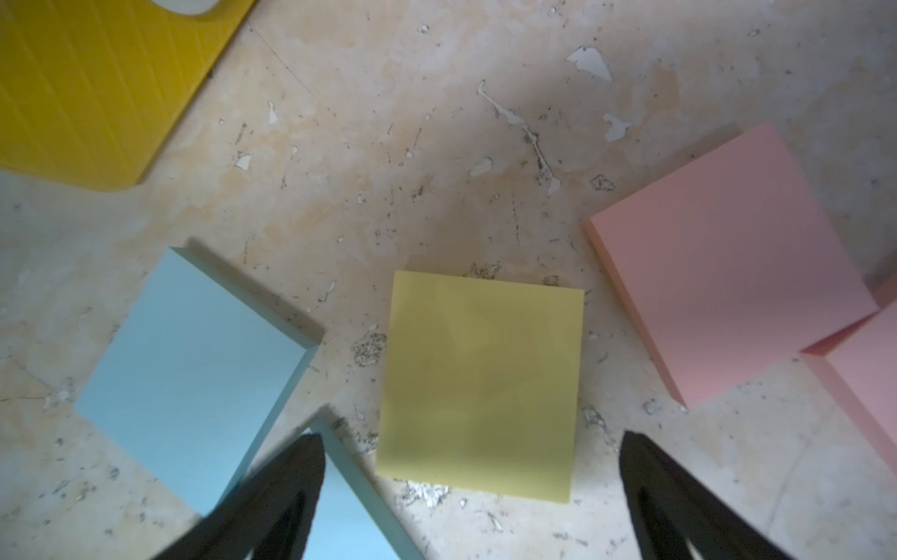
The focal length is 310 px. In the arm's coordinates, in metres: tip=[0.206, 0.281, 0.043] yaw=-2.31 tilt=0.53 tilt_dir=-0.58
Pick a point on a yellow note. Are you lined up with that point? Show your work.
Yellow note: at (481, 383)
Spot straight below the gripper: (468, 426)
Error right in the picture ≈ 0.005 m
Error up in the picture ≈ 0.014 m
Picture right, in the arm's axes = (cos(yaw), sin(yaw)) = (cos(-2.31), sin(-2.31)) = (-0.674, -0.739)
Picture up, in the arm's axes = (-sin(yaw), cos(yaw)) = (0.739, -0.674)
Move = error right × picture right + error up × picture up = 0.005 × (-0.674, -0.739) + 0.014 × (0.739, -0.674) = (0.007, -0.013) m
New position = tip + move = (0.206, 0.281) + (0.007, -0.013) = (0.213, 0.268) m
Distance to move = √(0.007² + (-0.013)²) = 0.015 m
Lined up (within 0.02 m)? 0.015 < 0.02, so yes
